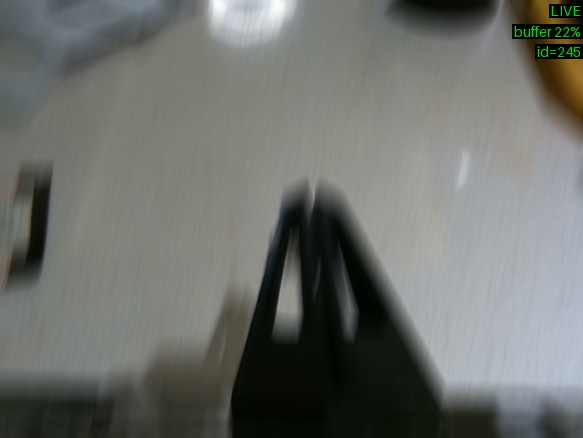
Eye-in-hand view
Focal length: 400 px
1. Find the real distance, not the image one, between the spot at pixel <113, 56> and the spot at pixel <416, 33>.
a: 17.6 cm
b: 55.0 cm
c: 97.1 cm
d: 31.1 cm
d
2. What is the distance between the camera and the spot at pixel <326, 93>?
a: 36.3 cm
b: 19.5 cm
a
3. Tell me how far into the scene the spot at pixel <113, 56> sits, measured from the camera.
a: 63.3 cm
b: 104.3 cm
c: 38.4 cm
c
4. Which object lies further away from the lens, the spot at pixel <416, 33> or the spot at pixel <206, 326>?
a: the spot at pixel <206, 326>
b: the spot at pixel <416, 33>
b
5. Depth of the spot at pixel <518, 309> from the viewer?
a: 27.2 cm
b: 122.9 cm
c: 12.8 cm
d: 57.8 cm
a
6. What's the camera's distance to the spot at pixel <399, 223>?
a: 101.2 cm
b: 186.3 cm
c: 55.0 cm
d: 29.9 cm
d
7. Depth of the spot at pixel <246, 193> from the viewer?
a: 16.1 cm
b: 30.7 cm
b
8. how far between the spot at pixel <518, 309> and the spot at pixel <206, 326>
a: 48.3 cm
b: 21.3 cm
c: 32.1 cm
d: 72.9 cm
b
